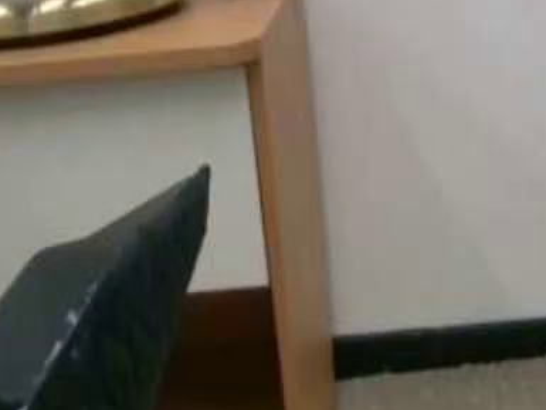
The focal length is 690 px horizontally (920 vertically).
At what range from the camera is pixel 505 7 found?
850 millimetres

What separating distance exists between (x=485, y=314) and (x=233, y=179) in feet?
1.675

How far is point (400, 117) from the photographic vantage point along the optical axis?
90.8cm

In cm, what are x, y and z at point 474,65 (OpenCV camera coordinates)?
(26.3, -13.7, 87.6)

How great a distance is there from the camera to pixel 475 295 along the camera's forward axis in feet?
3.137

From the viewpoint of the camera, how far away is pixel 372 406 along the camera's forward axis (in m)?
0.946

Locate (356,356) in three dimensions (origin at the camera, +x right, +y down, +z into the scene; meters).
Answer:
(0.122, 0.164, 0.995)

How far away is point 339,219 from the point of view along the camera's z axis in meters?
0.957

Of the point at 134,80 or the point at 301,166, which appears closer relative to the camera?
the point at 134,80

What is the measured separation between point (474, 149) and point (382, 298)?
208mm

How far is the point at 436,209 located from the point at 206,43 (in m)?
0.464

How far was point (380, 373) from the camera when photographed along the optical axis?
3.276 feet

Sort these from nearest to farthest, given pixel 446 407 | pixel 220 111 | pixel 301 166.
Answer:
pixel 220 111, pixel 301 166, pixel 446 407

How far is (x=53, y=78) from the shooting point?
59.2 centimetres

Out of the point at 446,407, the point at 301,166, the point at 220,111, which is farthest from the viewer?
the point at 446,407

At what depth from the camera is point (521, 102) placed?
2.878ft

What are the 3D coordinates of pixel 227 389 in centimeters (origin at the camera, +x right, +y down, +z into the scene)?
(-5.3, 17.5, 90.4)

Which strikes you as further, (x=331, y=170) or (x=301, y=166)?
(x=331, y=170)

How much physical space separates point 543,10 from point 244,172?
1.552ft

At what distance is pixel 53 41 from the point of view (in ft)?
2.112

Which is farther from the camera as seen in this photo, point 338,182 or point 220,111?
point 338,182

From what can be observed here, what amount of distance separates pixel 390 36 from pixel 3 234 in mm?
481

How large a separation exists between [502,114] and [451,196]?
109 millimetres
